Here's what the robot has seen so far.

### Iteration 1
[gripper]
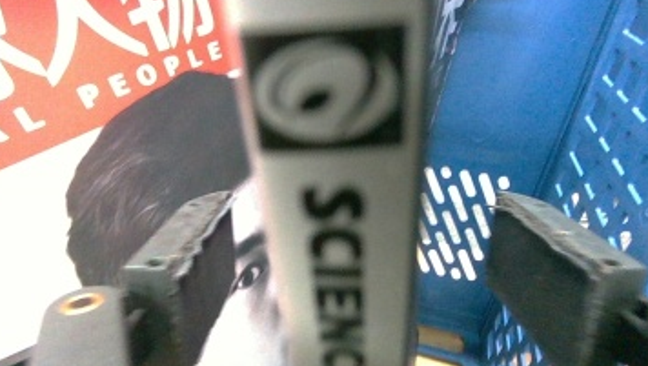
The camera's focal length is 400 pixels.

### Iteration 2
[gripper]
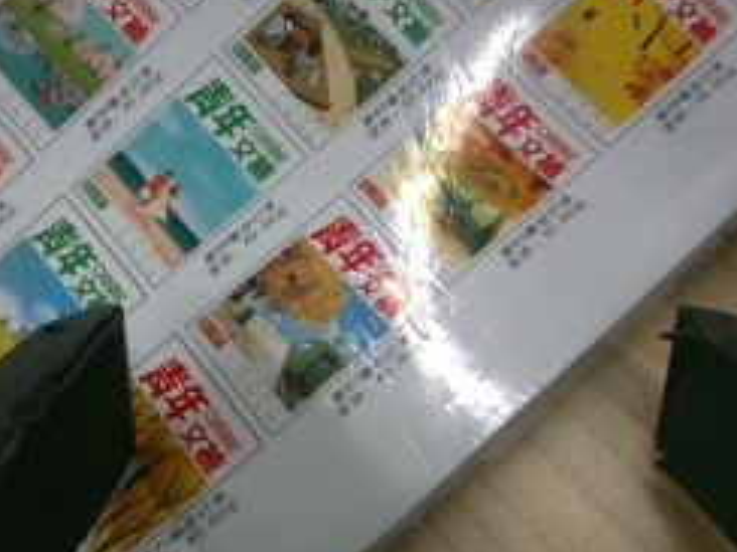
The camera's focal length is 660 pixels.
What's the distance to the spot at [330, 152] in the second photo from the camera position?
12.2 cm.
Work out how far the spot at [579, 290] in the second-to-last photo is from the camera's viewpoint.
About 6.7 cm.
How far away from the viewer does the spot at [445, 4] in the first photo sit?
Approximately 15.9 cm.
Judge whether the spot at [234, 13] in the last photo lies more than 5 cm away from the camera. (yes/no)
yes
